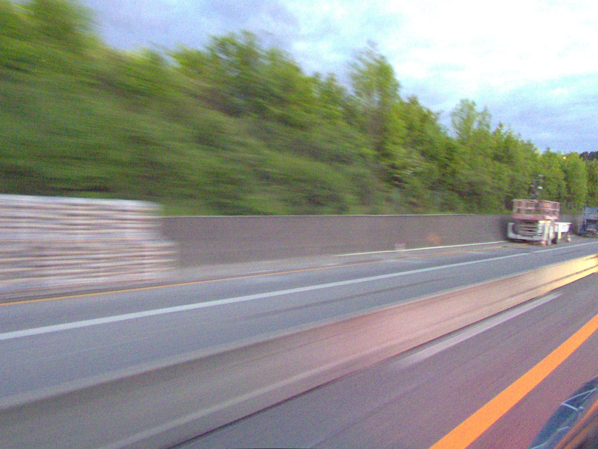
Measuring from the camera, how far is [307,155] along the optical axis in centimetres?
1769

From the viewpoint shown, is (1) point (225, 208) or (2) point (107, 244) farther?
(1) point (225, 208)

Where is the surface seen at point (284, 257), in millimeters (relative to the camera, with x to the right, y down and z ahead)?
(-505, 1083, 12530)

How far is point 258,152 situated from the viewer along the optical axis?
1529cm

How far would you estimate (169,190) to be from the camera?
11.8m

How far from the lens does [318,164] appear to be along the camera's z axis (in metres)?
16.9

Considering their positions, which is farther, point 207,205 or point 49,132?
point 207,205

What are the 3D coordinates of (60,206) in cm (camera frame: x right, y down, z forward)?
(-459, -33, 687)

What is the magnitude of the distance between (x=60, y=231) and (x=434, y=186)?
2492cm

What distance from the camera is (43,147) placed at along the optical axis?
30.0 ft

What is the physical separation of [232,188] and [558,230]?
24.9m

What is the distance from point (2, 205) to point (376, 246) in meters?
13.4

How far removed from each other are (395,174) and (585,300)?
57.5 feet

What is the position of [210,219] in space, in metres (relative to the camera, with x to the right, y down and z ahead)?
(-2.65, -0.16, 10.93)

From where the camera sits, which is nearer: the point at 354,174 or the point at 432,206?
the point at 354,174

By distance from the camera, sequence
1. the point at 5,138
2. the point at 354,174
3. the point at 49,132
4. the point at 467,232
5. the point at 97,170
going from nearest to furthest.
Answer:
the point at 5,138, the point at 49,132, the point at 97,170, the point at 354,174, the point at 467,232

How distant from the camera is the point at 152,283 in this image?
8166 mm

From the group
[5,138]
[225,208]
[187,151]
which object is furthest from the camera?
[225,208]

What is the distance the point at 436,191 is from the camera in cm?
2709

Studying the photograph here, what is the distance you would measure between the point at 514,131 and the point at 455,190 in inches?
1252

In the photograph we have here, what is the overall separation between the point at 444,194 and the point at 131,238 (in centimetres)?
2290

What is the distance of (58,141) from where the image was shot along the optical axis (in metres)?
9.92

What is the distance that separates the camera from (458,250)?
19.1 meters
